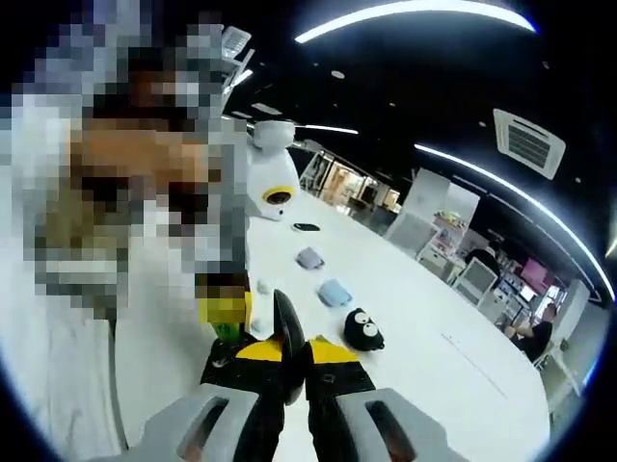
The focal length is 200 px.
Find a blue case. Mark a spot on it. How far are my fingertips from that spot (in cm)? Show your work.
Where the fingertips would meet: at (317, 326), depth ≈ 12.8 cm
Blue case: at (335, 293), depth ≈ 33.6 cm
Forward = object depth − fingertip depth = 33.6 − 12.8 = 20.8 cm
Right of the fingertips ≈ 4.8 cm
Down from the fingertips ≈ 2.9 cm
Straight-line distance = √(forward² + right² + down²) = √(20.8² + 4.8² + 2.9²) = 21.5 cm
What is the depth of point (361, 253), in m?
0.694
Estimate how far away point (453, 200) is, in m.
3.103
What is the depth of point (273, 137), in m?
0.152
